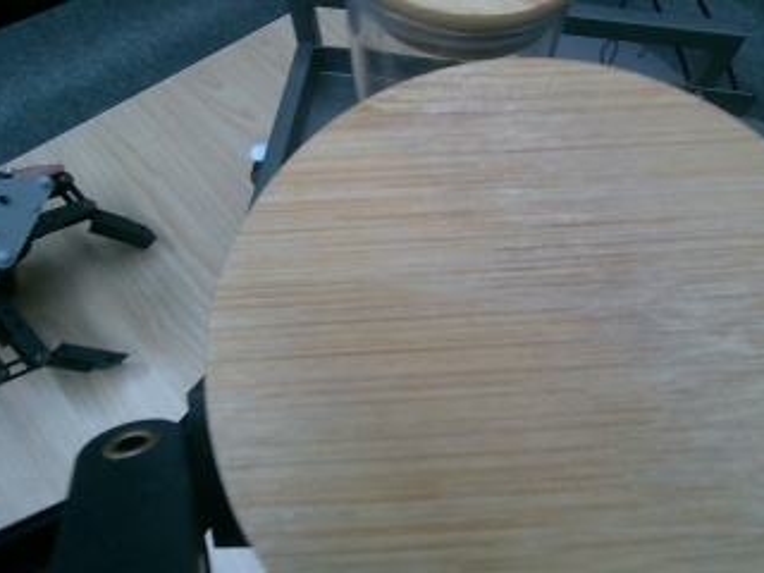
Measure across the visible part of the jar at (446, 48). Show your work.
Real span ≈ 5.9 cm
Endpoints: (352, 48), (552, 48)
Span in the image = 552 - 352 = 200 px
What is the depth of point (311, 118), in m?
0.305
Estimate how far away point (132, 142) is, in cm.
44.5
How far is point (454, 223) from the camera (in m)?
0.065
